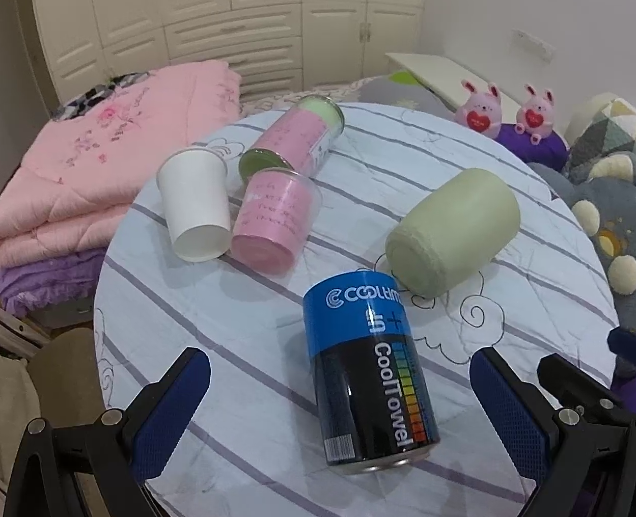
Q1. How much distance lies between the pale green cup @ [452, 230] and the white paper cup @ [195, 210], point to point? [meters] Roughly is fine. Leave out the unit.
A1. 0.20

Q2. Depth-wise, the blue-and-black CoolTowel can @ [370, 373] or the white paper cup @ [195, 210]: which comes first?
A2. blue-and-black CoolTowel can

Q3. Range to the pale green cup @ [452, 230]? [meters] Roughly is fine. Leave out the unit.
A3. 0.21

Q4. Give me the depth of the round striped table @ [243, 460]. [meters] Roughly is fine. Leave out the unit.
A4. 0.17

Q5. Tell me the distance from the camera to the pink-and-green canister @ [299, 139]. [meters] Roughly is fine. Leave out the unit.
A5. 0.28

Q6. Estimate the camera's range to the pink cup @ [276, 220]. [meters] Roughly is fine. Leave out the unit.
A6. 0.23

